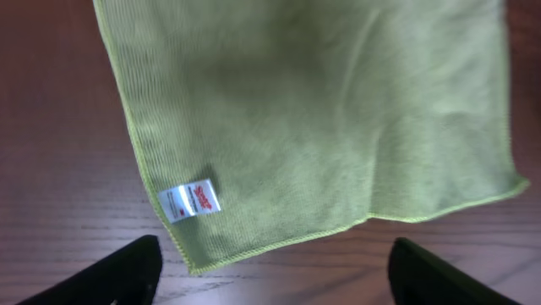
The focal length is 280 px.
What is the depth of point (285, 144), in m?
0.19
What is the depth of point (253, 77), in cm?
17.9
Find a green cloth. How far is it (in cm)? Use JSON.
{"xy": [325, 102], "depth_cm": 19.0}
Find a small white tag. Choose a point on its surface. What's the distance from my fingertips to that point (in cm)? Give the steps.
Where the fingertips would meet: pixel (270, 250), depth ≈ 9.5 cm
Small white tag: pixel (188, 200), depth ≈ 17.6 cm
Forward = object depth - fingertip depth = 17.6 - 9.5 = 8.1 cm
Right of the fingertips ≈ -5.3 cm
Down from the fingertips ≈ -0.3 cm
Total distance = √(forward² + right² + down²) = √(8.1² + (-5.3)² + (-0.3)²) = 9.7 cm
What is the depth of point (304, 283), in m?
0.20
